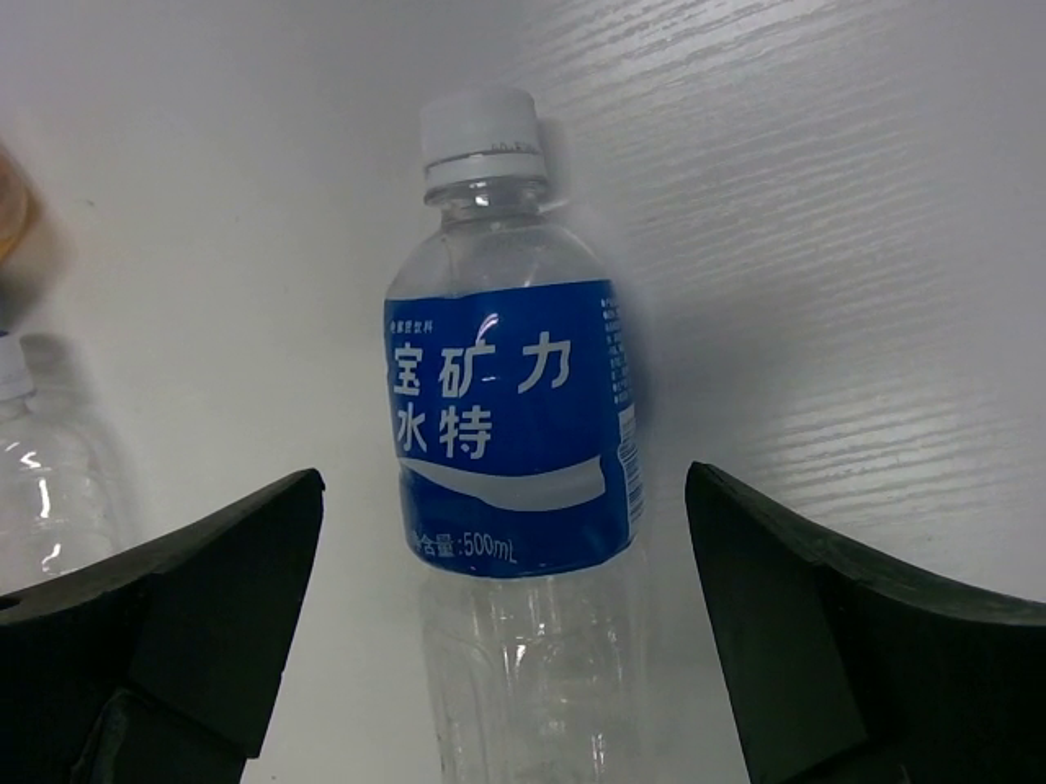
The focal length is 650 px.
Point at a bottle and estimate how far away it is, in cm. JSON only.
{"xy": [514, 415], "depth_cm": 14.3}
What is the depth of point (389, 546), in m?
0.236
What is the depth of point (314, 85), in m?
0.191
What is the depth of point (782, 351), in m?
0.180
